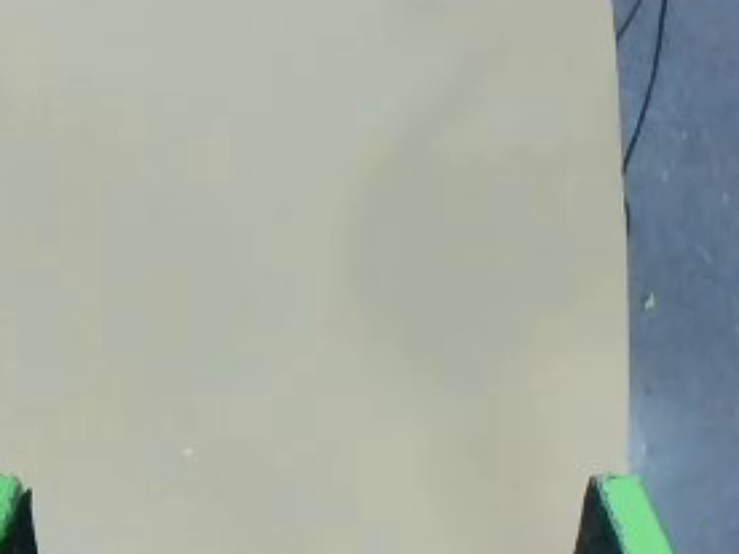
Prompt: quick check: the spot at pixel [721, 552] or the spot at pixel [116, 311] closer to cam?
Response: Closer: the spot at pixel [116, 311]

Prompt: Between the spot at pixel [633, 306] and the spot at pixel [196, 437], which is nearer the lens?
Response: The spot at pixel [196, 437] is closer to the camera.

Prompt: Measured from the camera, is the spot at pixel [456, 480] farther than the spot at pixel [660, 325]? Reply YES or NO.
Response: NO

Prompt: Depth to the spot at pixel [662, 30], please.
Response: Looks like 5.0 ft.

Prompt: What's the 3D distance the spot at pixel [662, 30] to the spot at pixel [116, 311]?
Response: Close to 4.0 ft.

